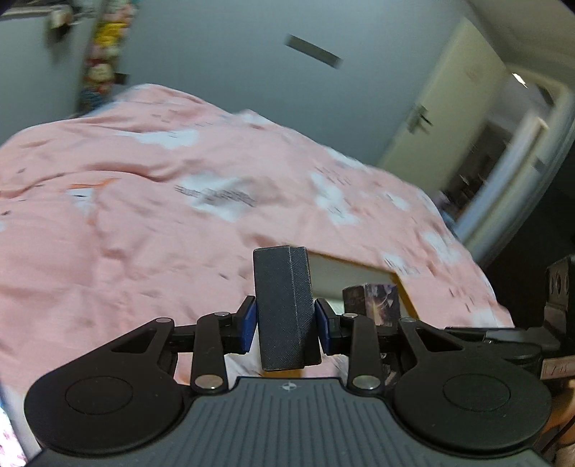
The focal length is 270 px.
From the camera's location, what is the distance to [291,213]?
1.902ft

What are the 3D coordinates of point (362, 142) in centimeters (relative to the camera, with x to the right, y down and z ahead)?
(64.0, -82.9, 212.9)

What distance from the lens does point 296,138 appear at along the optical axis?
111.0 centimetres

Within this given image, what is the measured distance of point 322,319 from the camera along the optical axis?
117mm

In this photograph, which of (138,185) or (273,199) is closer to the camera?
(138,185)

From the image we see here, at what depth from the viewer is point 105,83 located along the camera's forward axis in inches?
54.40

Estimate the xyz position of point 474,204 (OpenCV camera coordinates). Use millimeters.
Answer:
(2521, -480, 2958)

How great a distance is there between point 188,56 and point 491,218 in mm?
2711

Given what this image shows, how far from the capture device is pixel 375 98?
1.89 meters

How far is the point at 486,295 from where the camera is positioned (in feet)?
2.30

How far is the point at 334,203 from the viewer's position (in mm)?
754

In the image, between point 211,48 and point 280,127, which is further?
point 211,48

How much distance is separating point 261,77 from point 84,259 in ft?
6.21

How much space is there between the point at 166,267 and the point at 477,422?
0.41 m

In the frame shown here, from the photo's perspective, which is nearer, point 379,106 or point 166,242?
point 166,242

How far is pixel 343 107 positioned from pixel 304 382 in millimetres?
2201

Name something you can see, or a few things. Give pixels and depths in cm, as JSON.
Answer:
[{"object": "dark grey box", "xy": [284, 305], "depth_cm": 13.5}, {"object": "open door", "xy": [449, 107], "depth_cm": 185.6}, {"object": "pink bedspread", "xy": [161, 200], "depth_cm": 45.4}]

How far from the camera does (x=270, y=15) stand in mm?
1409
